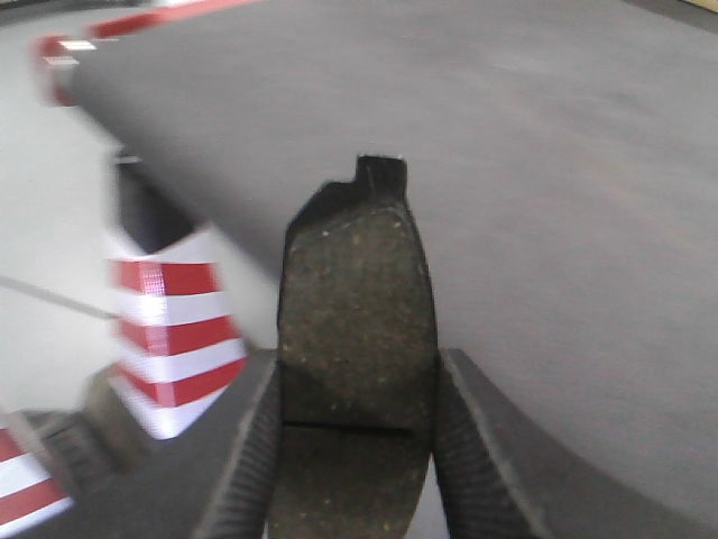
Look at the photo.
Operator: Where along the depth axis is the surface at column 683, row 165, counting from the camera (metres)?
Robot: 0.599
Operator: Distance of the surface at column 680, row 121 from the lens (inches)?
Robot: 26.3
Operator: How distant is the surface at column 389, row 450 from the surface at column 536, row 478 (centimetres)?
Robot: 5.0
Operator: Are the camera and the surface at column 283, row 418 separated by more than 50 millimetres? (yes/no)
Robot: yes
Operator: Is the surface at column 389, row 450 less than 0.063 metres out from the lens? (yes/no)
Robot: no
